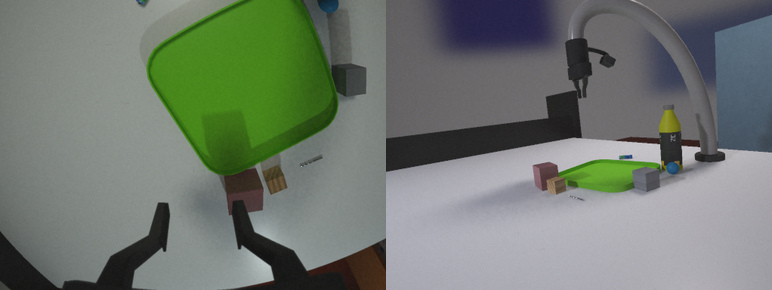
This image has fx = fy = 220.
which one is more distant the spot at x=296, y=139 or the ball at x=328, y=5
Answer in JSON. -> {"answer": "spot at x=296, y=139"}
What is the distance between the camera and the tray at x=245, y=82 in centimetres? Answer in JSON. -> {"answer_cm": 32.8}
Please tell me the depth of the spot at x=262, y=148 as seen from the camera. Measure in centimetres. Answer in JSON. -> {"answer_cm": 38.0}
